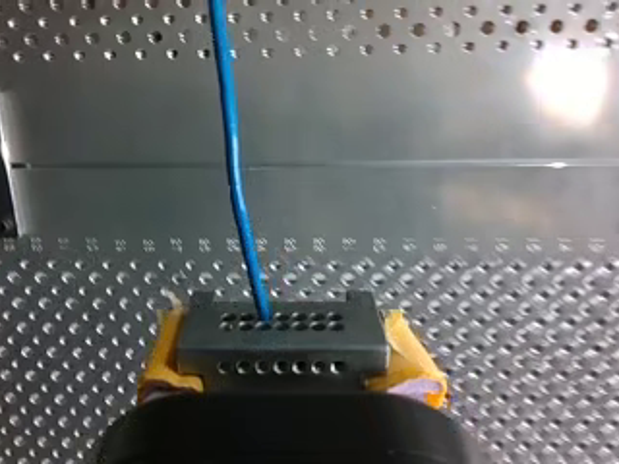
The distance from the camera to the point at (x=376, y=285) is 40.5cm.
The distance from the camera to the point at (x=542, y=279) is 40.1cm.
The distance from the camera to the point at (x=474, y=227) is 39.2cm.
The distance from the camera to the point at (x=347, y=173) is 38.3cm.
